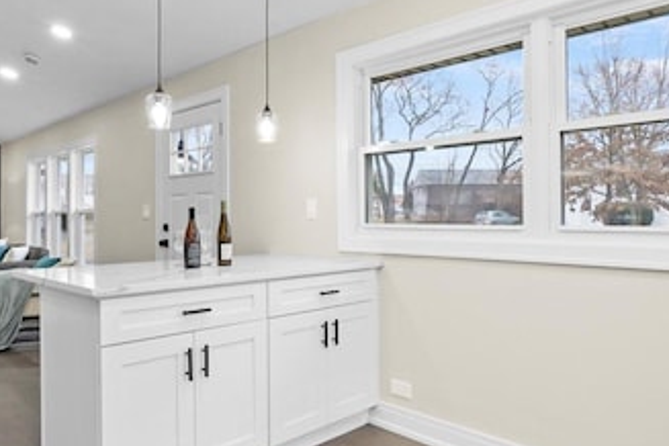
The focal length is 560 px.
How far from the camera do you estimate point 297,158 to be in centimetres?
357

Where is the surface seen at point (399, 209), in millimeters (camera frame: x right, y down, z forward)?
(351, -77, 3209)

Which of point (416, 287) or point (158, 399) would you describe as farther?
point (416, 287)

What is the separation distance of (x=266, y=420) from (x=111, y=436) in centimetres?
75

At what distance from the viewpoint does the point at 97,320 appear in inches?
76.6

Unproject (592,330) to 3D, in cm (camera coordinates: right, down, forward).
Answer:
(104, 44, 241)

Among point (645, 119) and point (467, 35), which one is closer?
point (645, 119)

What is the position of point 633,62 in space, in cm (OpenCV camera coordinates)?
(122, -66, 242)

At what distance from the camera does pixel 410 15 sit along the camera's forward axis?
2982 millimetres

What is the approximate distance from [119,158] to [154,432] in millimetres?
3985

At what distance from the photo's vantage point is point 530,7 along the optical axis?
2546 millimetres

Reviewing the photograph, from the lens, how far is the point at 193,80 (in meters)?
4.44

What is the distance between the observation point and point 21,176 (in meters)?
7.97

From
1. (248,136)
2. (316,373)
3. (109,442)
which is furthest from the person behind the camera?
(248,136)

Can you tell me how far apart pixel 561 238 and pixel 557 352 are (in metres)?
0.49

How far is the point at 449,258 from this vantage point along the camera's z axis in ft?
9.39

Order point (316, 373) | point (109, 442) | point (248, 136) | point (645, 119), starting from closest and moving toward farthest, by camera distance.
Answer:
1. point (109, 442)
2. point (645, 119)
3. point (316, 373)
4. point (248, 136)

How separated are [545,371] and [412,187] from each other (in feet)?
3.78

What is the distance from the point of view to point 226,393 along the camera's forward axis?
7.72 ft

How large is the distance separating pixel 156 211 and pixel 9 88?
2.52 metres

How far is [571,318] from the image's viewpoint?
2467 mm

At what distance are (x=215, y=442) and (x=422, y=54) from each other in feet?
7.17

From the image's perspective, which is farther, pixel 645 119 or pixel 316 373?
pixel 316 373
